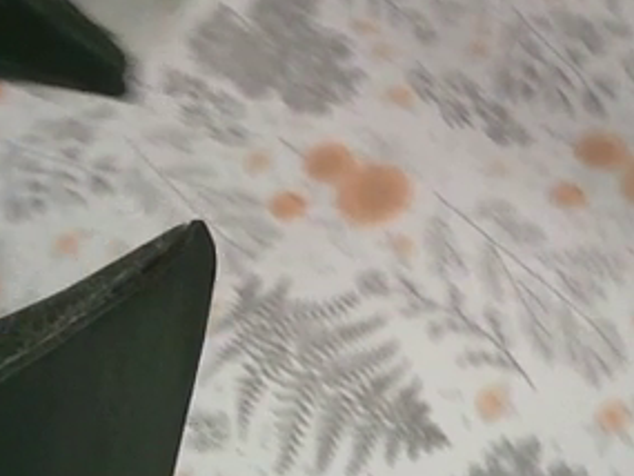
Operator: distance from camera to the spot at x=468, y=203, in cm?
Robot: 52.5 cm
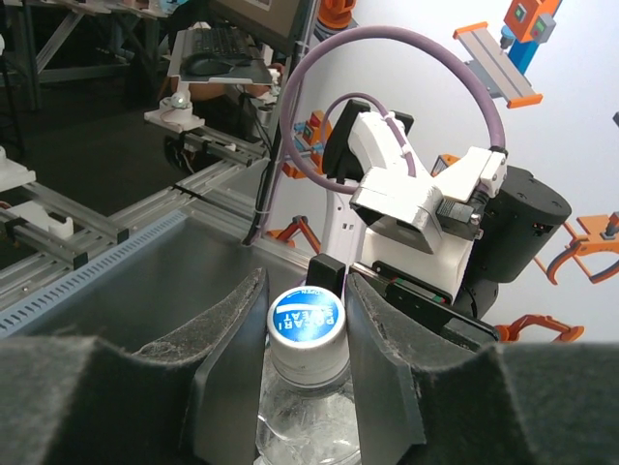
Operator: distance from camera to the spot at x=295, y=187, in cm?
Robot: 90.1 cm
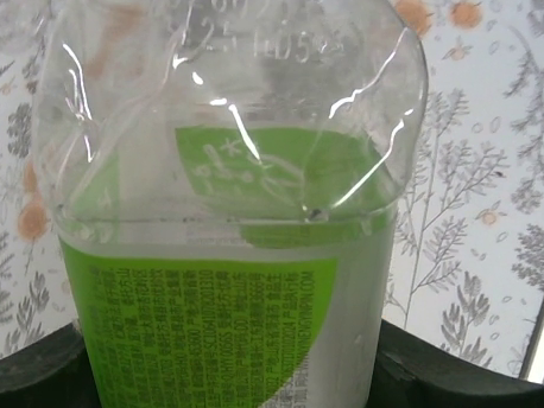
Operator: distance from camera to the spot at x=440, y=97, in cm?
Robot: 34.0 cm
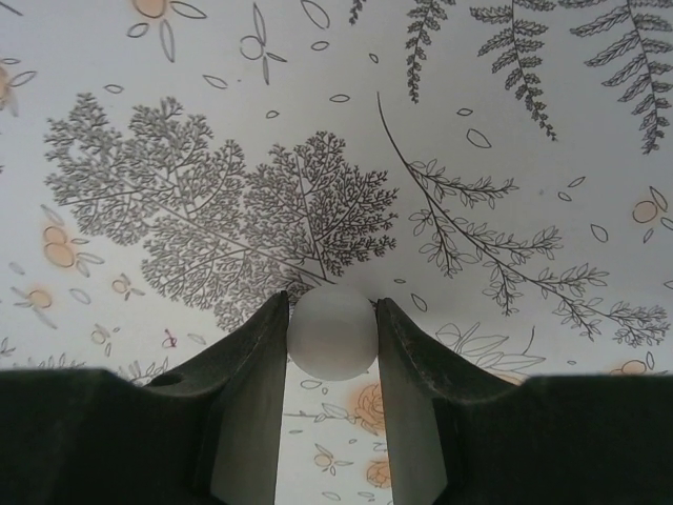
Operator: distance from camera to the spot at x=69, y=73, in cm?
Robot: 12.8 cm
